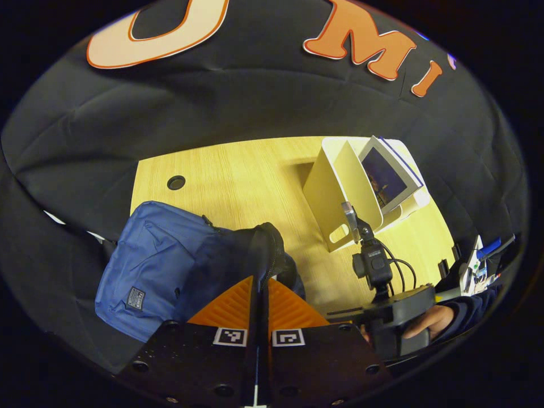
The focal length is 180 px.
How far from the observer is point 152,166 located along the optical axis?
1.702ft

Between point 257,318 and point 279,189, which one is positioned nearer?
point 257,318

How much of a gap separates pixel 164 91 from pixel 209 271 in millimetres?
463

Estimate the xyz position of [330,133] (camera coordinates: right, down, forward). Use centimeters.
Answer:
(24.2, -32.4, 66.2)

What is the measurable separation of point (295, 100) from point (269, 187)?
313 mm

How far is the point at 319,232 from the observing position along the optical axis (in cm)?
46.7

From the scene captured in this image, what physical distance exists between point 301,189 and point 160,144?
476 mm

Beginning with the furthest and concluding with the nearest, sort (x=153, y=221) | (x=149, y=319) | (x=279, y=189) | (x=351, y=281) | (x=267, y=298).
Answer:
(x=279, y=189)
(x=351, y=281)
(x=153, y=221)
(x=149, y=319)
(x=267, y=298)

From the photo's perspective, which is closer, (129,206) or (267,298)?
(267,298)

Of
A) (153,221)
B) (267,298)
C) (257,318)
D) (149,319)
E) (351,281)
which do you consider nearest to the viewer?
(257,318)

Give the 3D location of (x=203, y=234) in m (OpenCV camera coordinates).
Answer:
(-0.129, 0.066, 0.322)

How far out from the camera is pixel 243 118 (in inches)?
19.22

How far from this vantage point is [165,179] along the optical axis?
0.50 m

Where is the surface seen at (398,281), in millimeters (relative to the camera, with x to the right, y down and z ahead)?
(395, 260, 410)

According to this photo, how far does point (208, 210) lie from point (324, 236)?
316mm

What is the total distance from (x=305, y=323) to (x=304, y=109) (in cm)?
59.7

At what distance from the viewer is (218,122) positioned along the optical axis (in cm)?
47.2

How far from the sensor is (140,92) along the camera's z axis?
0.26 meters

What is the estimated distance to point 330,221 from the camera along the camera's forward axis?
1.359 ft

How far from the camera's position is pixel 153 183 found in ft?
1.59

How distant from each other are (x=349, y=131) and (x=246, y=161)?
0.47m

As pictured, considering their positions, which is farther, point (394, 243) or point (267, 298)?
point (394, 243)

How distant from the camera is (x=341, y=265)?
42.0 centimetres
